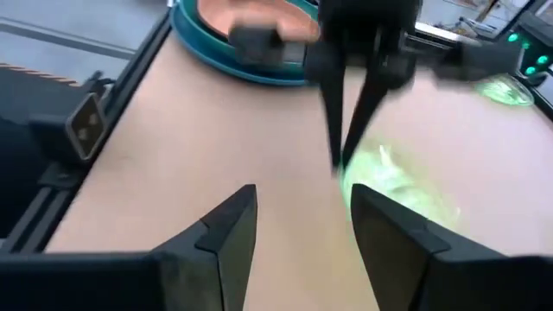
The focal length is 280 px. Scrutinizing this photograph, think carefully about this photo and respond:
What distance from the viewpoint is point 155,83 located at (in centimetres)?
31.9

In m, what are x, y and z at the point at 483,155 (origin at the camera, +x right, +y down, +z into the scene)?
(0.298, -0.002, 0.403)

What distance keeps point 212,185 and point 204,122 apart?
0.080 meters

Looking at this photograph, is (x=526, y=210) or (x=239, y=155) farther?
(x=526, y=210)

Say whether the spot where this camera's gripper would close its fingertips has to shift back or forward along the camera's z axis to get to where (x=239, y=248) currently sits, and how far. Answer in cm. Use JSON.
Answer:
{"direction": "back", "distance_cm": 3.2}

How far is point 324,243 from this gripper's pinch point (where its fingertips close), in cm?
15.0

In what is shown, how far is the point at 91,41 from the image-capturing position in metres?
1.548

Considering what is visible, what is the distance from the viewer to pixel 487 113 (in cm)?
49.2

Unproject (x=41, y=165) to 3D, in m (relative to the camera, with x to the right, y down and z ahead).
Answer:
(-0.187, 0.007, 0.223)

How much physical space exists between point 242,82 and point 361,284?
26.4 cm

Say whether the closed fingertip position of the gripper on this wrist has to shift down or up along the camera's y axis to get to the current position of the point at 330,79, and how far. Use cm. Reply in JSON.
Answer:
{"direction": "up", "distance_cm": 7.3}

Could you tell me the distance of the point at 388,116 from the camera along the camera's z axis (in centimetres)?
40.0

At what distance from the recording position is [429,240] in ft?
0.213

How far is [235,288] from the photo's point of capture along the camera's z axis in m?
0.074

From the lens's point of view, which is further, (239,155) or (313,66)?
(239,155)

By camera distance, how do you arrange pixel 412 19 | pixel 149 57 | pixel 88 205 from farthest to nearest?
1. pixel 149 57
2. pixel 88 205
3. pixel 412 19

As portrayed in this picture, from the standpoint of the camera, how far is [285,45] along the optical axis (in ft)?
0.710

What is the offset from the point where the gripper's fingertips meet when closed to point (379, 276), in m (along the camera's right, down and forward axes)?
(0.020, 0.017, -0.027)

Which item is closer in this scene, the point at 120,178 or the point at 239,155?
the point at 120,178

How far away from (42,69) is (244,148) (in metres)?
1.547

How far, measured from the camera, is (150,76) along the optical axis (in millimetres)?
324

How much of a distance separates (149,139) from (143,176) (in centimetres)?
4.3

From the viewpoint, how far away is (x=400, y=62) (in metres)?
0.179

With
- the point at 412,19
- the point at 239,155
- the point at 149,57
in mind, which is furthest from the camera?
the point at 149,57

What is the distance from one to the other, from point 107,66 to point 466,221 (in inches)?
65.53

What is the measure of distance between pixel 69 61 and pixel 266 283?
5.521 ft

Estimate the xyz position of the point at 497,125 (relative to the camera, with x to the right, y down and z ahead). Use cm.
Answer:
(37.2, -5.2, 47.1)
